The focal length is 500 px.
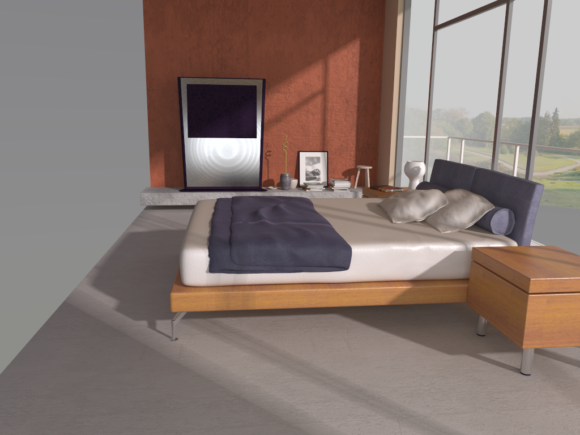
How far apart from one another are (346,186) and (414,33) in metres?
18.7

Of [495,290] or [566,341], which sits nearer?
[566,341]

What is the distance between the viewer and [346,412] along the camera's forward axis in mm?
2361

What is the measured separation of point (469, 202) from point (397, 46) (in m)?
4.02

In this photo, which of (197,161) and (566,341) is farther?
(197,161)

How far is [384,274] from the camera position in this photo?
323 centimetres

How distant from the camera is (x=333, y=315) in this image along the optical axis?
3.51m

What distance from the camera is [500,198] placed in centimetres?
371

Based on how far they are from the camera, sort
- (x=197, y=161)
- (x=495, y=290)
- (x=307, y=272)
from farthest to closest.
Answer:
(x=197, y=161) → (x=307, y=272) → (x=495, y=290)

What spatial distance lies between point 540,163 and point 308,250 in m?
21.3

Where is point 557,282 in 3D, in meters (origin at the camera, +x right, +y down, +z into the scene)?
(1.37, 0.33, 2.58)

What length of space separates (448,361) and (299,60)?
5.59 metres

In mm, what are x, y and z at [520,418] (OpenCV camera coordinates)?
(1070, 933, 2334)

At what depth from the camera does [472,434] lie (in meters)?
2.21

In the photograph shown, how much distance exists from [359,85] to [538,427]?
6.11 m

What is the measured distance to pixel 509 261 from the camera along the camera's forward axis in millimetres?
2852

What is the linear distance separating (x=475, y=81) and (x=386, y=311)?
2129 cm

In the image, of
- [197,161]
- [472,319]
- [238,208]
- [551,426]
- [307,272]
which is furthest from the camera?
[197,161]

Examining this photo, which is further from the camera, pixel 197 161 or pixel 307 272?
pixel 197 161

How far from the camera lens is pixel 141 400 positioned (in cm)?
243

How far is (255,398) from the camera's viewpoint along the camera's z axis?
2.47 m

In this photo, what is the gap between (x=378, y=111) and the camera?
7.72m

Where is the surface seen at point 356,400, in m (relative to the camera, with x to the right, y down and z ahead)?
(0.33, 0.90, 2.46)
